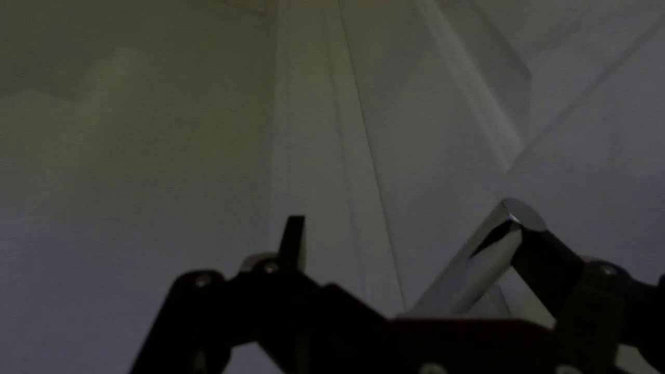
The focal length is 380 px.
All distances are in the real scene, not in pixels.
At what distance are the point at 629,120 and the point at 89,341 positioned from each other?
0.386 metres

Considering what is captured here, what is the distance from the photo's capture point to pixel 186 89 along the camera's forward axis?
21.51 inches

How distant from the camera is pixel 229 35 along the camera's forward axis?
0.694 meters

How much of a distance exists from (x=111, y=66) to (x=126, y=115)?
0.107 metres

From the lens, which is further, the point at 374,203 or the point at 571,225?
the point at 374,203

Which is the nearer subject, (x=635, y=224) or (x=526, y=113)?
(x=635, y=224)

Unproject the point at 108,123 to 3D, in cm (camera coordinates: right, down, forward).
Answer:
(-27.2, -7.8, 45.6)

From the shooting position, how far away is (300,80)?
0.463m

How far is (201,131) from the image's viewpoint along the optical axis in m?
0.495

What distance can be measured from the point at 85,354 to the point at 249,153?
10.93 inches

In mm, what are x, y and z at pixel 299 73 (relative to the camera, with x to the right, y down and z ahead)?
(-45, -143, 474)

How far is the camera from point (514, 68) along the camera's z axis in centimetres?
26.3

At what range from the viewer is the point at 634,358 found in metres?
0.153

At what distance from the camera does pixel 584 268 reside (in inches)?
4.66

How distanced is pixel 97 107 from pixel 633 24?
520mm

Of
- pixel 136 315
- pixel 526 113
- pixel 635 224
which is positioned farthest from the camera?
pixel 136 315

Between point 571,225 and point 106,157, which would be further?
point 106,157

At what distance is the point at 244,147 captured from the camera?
1.644 ft

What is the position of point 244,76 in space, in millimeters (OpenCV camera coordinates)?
(-147, -183, 619)

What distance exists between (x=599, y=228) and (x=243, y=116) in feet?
1.516

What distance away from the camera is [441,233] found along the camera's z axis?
0.280m

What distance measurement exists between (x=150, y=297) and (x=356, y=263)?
184 millimetres

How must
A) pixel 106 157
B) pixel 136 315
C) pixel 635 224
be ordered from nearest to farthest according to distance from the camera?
pixel 635 224 → pixel 136 315 → pixel 106 157
